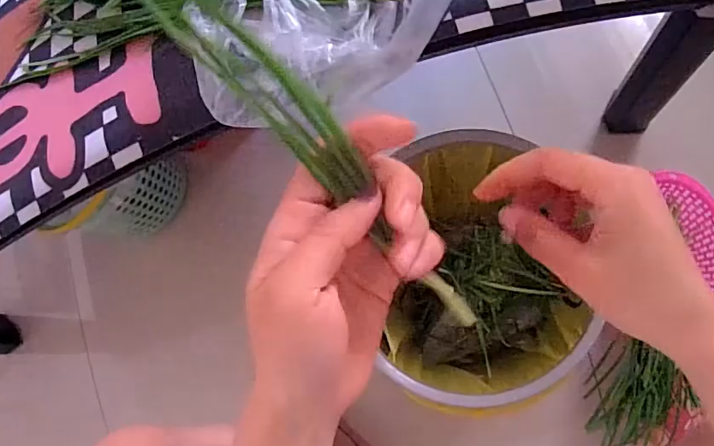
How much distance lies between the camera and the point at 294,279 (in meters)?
0.211

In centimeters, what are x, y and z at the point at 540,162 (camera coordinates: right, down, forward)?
(9.3, -3.4, 25.9)

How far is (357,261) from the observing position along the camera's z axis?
10.02 inches

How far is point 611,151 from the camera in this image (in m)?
0.785

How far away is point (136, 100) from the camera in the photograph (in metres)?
0.388

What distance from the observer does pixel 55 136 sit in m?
0.397

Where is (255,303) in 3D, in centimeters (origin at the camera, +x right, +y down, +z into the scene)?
(-4.4, 3.4, 22.1)

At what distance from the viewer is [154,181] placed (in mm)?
740

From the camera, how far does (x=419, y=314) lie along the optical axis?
0.624 metres

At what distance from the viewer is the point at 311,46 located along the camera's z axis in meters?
0.324

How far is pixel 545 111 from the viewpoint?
132.6 centimetres

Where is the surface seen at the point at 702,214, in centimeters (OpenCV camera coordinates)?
(51.3, -3.8, 67.1)

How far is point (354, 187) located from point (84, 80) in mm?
312
